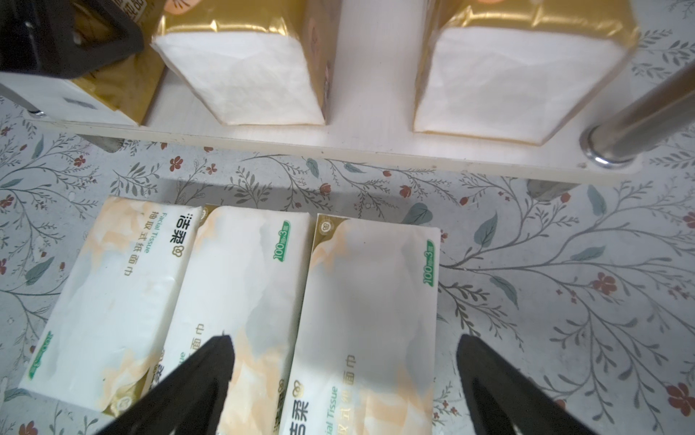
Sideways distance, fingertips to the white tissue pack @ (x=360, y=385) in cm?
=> 0.9 centimetres to the right.
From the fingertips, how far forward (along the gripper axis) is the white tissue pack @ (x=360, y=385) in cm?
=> The white tissue pack @ (x=360, y=385): 2.1 centimetres.
